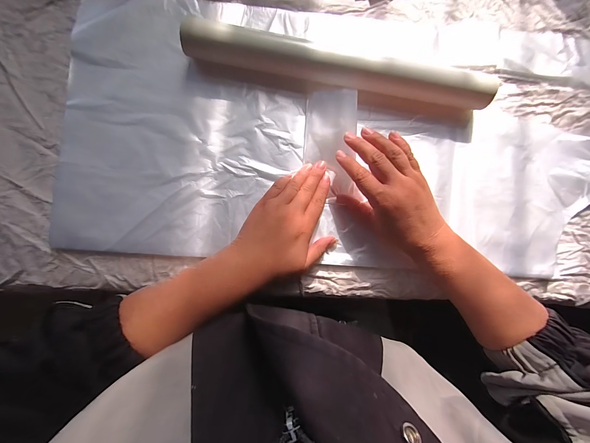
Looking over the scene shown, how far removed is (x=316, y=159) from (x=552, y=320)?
0.280 metres

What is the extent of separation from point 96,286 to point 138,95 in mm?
227

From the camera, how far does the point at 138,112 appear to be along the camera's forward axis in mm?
307

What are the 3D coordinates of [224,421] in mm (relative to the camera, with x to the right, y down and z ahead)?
(-45, 127, 168)

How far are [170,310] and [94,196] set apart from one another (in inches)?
6.63

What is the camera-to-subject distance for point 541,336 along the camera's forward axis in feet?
0.786

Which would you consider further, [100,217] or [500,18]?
[500,18]

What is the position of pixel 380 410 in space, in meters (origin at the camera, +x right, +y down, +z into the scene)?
(0.042, 0.094, 0.132)

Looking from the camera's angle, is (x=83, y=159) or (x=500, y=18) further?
(x=500, y=18)

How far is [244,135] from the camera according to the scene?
31.6 cm

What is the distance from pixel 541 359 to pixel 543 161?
243 mm

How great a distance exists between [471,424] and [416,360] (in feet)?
0.186

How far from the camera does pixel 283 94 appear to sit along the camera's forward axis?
1.057ft

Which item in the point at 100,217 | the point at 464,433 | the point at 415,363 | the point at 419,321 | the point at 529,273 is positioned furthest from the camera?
the point at 419,321

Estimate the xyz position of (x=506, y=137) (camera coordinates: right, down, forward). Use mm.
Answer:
(274, -110, 345)

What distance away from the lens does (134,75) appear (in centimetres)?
31.0

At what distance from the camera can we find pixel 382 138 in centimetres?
27.5

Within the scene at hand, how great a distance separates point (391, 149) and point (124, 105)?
1.000 ft

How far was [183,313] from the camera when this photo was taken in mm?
231

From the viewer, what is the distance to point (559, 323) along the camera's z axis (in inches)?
9.64

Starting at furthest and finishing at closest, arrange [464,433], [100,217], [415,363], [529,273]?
[529,273]
[100,217]
[415,363]
[464,433]

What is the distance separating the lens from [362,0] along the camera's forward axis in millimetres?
344

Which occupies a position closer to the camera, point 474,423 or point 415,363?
point 474,423
